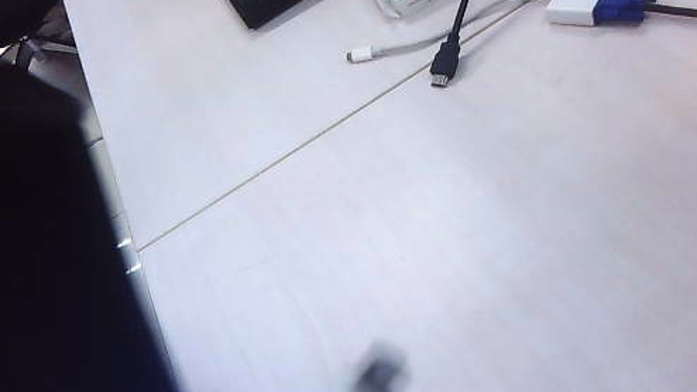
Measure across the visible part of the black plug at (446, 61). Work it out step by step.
Real size ≈ 4.5 cm
Endpoints: (434, 86), (458, 39)
Size in pixels = sqrt((458 - 434)^2 + (86 - 39)^2) = 53 px
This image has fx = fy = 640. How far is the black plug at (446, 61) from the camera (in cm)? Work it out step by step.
Distance from the camera = focal length * real size / size in pixels = 640 * 4.5 / 53 = 54.3 cm
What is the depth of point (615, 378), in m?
0.358
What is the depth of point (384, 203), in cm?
49.2
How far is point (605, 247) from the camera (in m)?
0.406
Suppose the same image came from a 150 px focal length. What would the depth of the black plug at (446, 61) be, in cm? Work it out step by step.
Distance from the camera = focal length * real size / size in pixels = 150 * 4.5 / 53 = 12.7 cm
